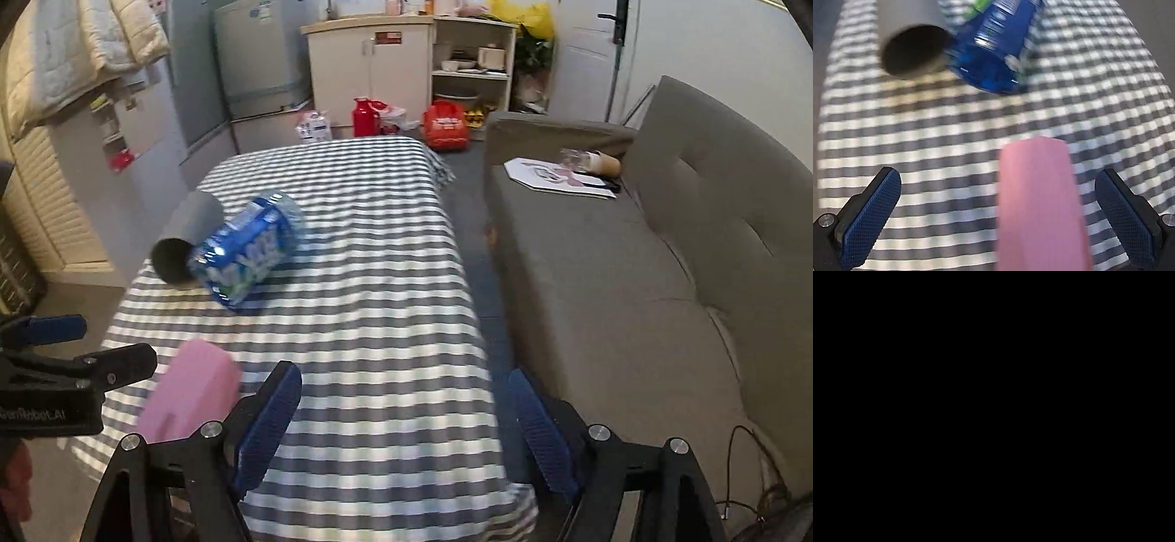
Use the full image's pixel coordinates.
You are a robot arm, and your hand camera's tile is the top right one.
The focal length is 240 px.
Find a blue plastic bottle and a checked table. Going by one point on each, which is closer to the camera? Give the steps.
Blue plastic bottle: at (999, 38), depth ≈ 17.7 cm
Checked table: at (1104, 54), depth ≈ 25.7 cm
Compare the depths: 17.7 < 25.7
Closer to the camera: blue plastic bottle
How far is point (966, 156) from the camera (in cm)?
20.0
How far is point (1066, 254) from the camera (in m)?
0.12
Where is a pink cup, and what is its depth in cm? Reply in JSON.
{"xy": [1040, 209], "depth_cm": 13.2}
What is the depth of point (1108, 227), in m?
0.17
